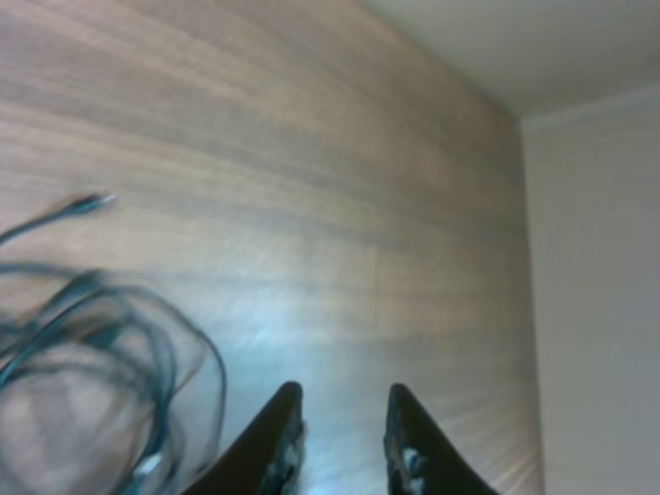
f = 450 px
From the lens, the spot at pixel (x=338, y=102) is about 0.471 m away.
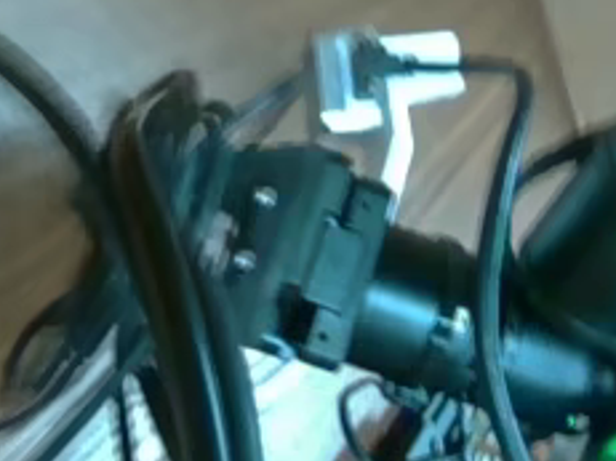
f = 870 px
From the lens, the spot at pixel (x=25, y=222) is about 0.346 m away.
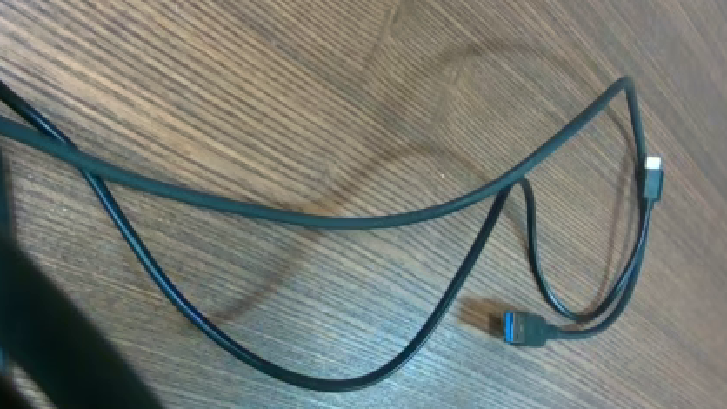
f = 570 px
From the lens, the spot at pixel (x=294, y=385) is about 0.184 m away.
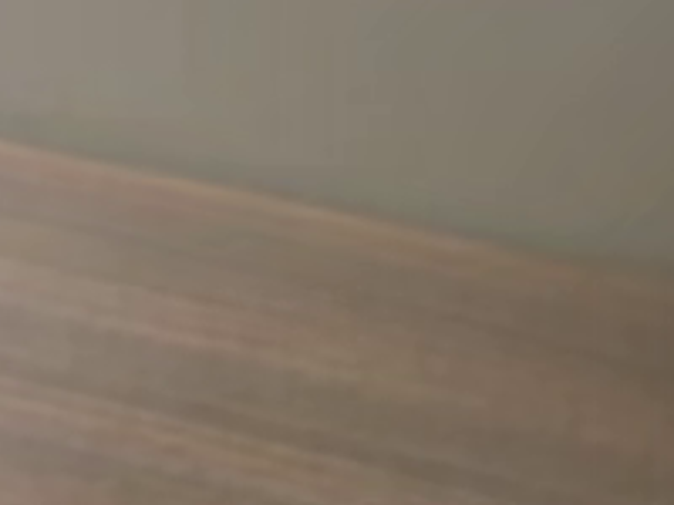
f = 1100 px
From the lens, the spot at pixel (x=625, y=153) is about 0.606 m away.
